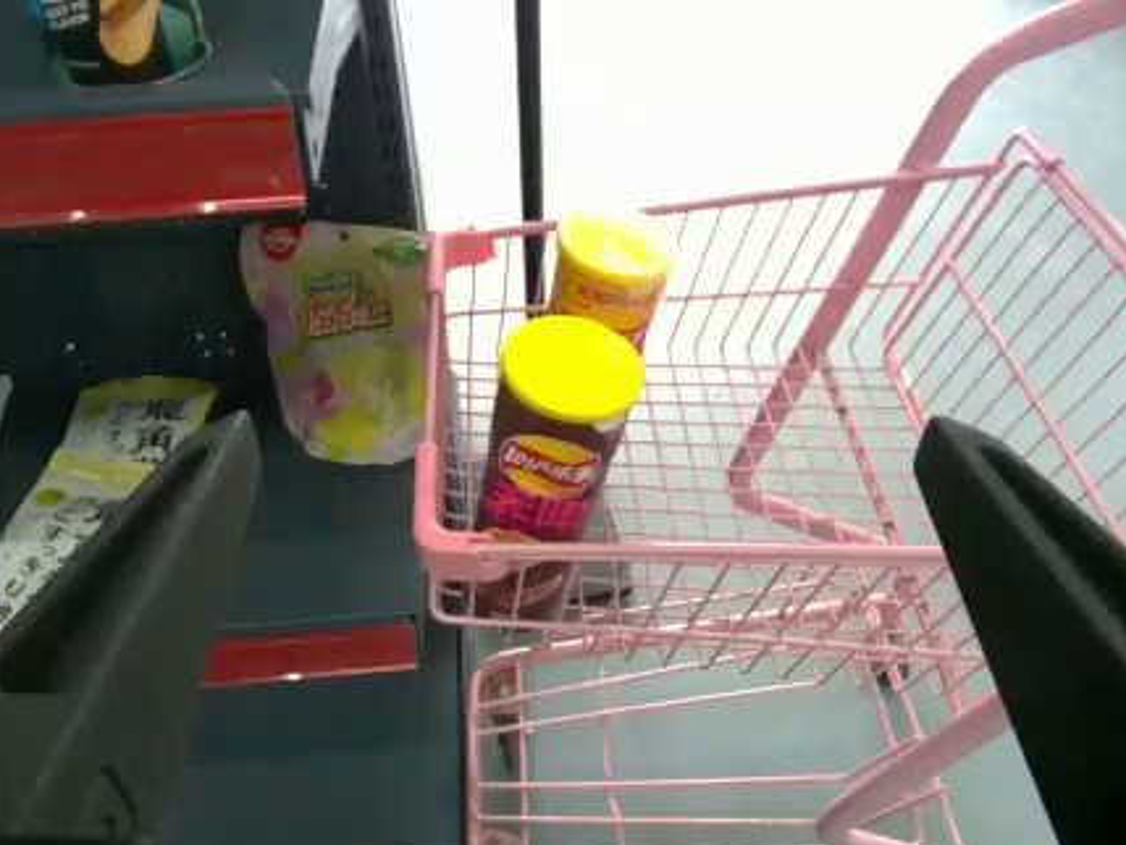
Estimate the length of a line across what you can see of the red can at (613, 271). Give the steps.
Physical size ≈ 6.3 cm
Endpoints: (558, 250), (663, 291)
Size in the image = √((663 − 558)² + (291 − 250)²) = 113 px
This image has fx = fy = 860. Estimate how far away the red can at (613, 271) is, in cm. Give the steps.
Depth = focal length × physical size / size in the image = 860 × 6.3 / 113 = 47.9 cm
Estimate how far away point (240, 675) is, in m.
0.676
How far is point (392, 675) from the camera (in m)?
1.057
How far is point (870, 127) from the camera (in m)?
2.344
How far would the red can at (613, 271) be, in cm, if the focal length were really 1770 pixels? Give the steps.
Depth = focal length × physical size / size in the image = 1770 × 6.3 / 113 = 98.7 cm
